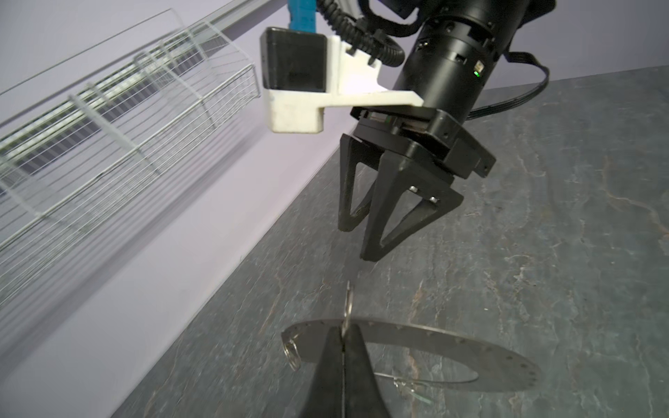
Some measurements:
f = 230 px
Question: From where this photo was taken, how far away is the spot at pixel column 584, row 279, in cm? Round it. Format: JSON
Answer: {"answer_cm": 26}

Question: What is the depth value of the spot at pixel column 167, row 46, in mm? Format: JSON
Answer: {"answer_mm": 414}

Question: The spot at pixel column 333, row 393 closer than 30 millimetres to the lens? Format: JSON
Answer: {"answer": false}

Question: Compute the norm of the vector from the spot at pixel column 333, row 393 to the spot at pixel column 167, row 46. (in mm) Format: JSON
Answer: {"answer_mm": 558}

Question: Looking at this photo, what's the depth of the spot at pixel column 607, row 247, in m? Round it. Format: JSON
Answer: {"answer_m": 0.27}

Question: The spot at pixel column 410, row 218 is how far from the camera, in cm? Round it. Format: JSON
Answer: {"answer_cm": 18}

